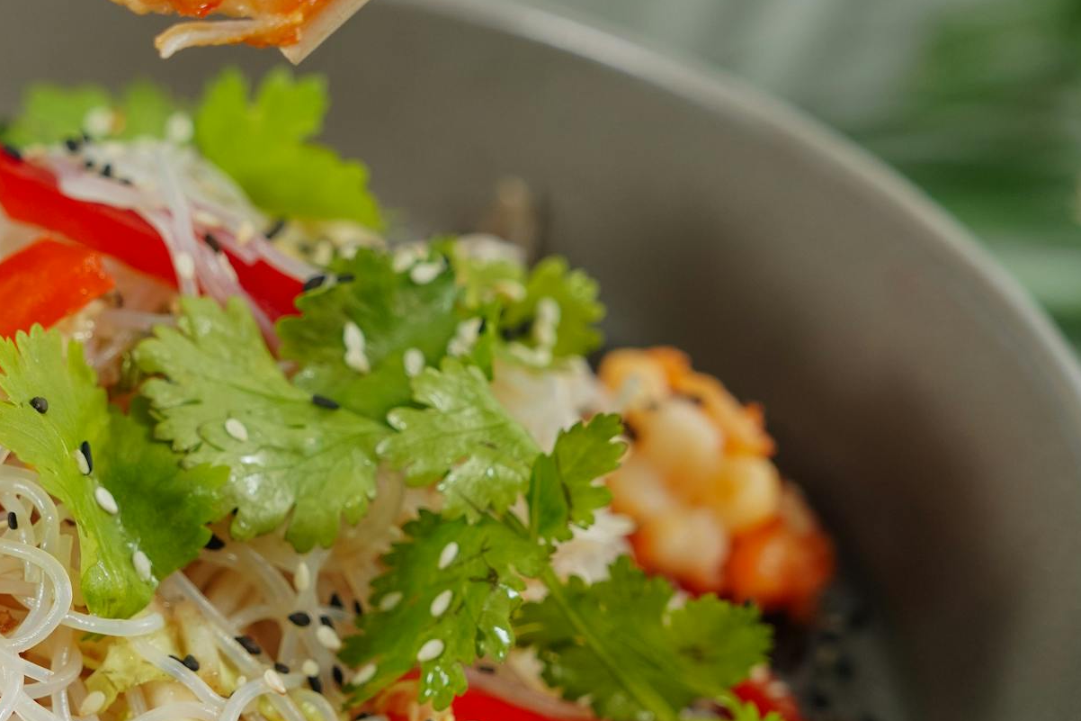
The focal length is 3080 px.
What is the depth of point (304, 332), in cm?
35.8
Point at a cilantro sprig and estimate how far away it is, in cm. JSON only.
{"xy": [100, 470], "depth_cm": 34.1}
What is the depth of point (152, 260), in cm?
36.3
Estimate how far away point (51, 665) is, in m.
0.346
